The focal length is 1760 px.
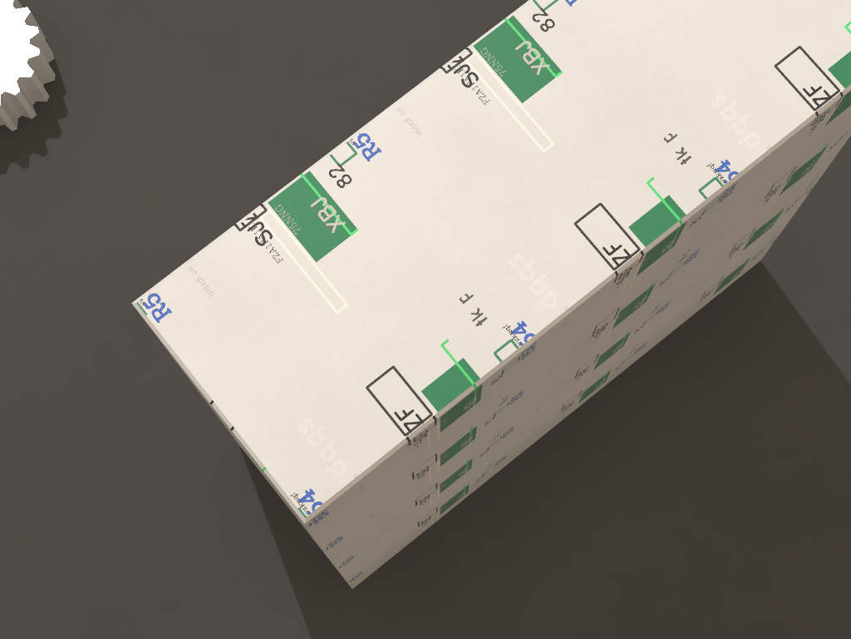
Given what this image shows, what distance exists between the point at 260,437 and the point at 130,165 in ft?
0.79

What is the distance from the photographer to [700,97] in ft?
1.21

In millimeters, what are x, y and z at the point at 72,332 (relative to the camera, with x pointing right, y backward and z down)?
(-112, -561, 4)

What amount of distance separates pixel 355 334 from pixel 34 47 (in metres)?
0.24

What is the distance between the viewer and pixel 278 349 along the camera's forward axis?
35.7cm

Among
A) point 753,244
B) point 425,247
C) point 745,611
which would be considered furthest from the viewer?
point 745,611

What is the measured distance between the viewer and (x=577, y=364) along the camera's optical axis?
451 mm

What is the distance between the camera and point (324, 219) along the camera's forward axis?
36.3 centimetres

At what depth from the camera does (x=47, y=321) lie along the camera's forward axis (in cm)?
56.2

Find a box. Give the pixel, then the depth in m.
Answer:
[502, 249], 0.361 m

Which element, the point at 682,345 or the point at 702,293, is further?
the point at 682,345

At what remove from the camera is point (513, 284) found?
1.180ft

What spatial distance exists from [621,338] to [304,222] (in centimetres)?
13.3

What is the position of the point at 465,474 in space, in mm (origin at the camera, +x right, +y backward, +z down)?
(11, -488, 43)

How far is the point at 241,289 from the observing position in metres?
0.36

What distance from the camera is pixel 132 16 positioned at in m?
0.58

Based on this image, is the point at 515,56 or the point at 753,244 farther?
the point at 753,244

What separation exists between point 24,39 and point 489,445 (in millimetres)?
210
